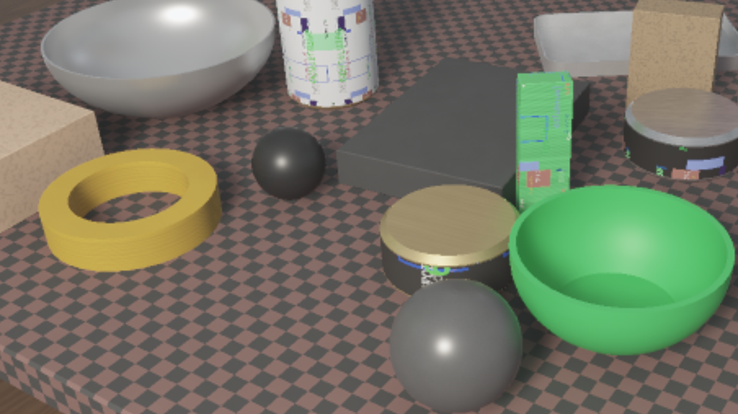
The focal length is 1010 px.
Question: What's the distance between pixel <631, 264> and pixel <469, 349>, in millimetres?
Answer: 158mm

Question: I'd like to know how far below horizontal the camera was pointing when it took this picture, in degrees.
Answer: 32 degrees

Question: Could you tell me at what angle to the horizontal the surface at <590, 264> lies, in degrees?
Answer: 43 degrees

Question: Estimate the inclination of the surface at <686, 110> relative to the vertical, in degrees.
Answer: 90 degrees

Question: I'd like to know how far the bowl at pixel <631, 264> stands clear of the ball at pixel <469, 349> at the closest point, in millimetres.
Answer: 14mm

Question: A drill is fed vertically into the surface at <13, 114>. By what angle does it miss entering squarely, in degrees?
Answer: 0 degrees

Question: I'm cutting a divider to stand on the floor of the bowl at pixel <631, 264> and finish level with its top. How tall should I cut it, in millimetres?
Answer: 45mm

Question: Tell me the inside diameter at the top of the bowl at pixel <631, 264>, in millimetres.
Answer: 112mm

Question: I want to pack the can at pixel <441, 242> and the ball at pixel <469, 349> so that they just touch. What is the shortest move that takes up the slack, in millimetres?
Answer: 38mm

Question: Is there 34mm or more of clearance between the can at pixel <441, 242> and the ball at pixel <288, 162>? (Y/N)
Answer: Y

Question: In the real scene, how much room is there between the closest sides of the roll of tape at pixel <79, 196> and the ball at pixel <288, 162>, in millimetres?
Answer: 24mm

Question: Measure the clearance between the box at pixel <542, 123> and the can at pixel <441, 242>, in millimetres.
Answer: 22mm

